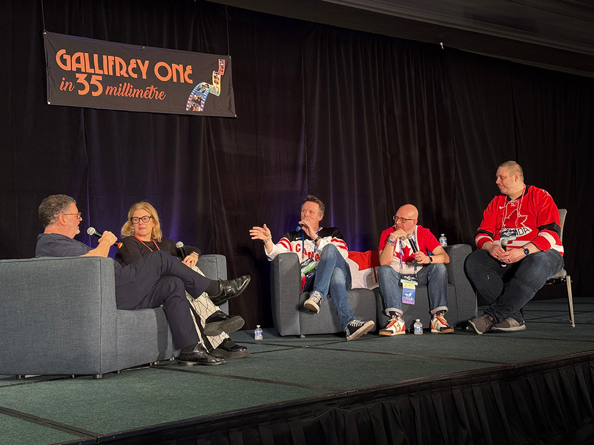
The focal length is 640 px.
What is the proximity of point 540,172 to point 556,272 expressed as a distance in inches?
136

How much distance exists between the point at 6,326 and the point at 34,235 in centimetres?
142

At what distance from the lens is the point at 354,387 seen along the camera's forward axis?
237 cm

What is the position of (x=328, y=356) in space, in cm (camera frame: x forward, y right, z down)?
(332, 16, 69)

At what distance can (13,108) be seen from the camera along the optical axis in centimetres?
425

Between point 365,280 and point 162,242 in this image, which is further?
point 365,280

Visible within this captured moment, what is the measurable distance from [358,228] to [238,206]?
119cm

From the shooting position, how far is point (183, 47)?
4.96m

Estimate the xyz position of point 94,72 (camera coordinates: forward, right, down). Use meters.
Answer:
(4.53, -1.43, -1.06)

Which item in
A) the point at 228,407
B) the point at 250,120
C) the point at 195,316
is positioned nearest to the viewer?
the point at 228,407

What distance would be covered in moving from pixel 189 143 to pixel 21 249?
146 cm

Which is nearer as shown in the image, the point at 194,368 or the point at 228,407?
the point at 228,407

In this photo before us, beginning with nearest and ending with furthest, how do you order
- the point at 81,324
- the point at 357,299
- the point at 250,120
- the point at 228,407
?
the point at 228,407 < the point at 81,324 < the point at 357,299 < the point at 250,120

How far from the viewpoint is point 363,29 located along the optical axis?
5941mm

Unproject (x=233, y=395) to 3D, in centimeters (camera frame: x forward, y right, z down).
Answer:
(231, -23, 62)

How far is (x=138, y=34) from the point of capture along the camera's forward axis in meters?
4.76

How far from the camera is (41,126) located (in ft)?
14.3

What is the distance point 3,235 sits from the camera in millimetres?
4137

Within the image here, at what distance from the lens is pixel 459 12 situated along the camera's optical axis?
582 centimetres

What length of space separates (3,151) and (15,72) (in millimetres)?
544

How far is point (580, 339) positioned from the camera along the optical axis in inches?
140

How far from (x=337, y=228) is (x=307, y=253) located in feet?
0.99

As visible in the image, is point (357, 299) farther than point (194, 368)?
Yes
